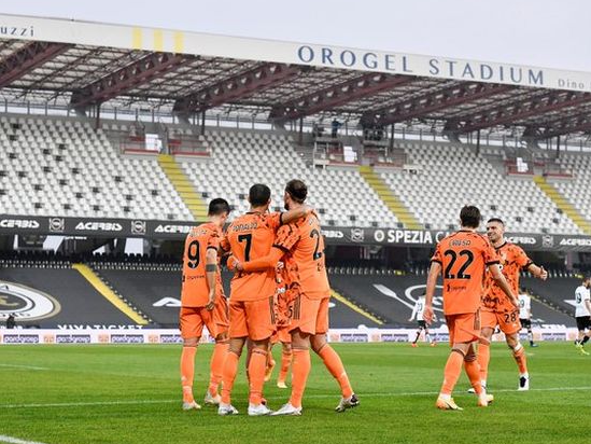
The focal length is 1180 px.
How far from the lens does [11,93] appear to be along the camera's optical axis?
2288 inches

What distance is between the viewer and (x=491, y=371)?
76.1 ft

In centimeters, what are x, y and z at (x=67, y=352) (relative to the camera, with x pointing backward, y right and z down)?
(-3358, -650, 373)

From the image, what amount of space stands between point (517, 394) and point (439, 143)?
5338cm

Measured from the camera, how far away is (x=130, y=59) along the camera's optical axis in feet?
171

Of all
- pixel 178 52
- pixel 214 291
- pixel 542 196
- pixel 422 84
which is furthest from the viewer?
pixel 542 196

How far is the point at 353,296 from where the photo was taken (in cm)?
5626

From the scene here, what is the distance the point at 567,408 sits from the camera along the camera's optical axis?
13861 mm

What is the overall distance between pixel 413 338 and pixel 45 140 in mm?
23175

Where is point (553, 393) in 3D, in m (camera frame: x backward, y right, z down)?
(-16.58, 3.61, 2.40)

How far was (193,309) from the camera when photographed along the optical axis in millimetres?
14279

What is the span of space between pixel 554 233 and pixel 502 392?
48.8 metres

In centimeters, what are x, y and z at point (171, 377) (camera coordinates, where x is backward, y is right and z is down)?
(-2078, -218, 274)

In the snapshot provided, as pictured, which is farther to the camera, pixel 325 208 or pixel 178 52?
pixel 325 208

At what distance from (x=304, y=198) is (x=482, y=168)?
56.7 meters

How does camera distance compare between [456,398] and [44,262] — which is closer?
[456,398]

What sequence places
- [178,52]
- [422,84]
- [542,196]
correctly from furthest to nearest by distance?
1. [542,196]
2. [422,84]
3. [178,52]

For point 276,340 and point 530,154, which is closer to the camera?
point 276,340

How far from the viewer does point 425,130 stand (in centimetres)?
6896

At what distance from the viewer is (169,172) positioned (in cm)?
5950

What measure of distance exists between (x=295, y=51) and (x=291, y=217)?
129 ft

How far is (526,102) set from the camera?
63.1 meters

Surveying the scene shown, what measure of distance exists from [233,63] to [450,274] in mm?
39981
